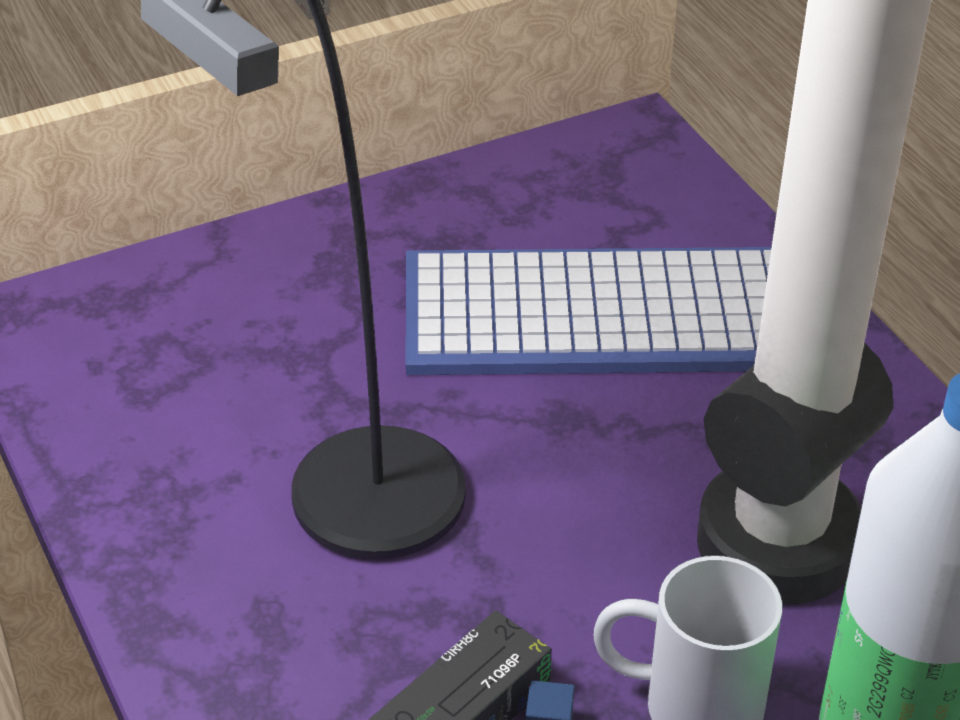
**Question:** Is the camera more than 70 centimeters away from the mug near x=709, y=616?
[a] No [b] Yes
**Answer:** b

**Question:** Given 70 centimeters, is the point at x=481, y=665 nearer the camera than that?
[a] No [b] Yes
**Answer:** a

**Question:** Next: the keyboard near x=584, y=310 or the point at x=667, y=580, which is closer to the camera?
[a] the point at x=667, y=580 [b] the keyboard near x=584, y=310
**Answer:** a

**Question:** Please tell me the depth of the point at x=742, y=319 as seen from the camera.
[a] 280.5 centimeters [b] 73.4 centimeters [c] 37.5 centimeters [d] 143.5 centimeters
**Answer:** d

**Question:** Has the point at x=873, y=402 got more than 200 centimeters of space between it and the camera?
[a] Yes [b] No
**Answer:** b

